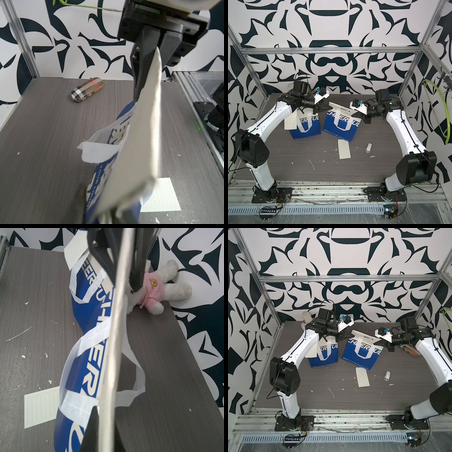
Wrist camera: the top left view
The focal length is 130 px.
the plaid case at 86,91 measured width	6 centimetres
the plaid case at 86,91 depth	56 centimetres
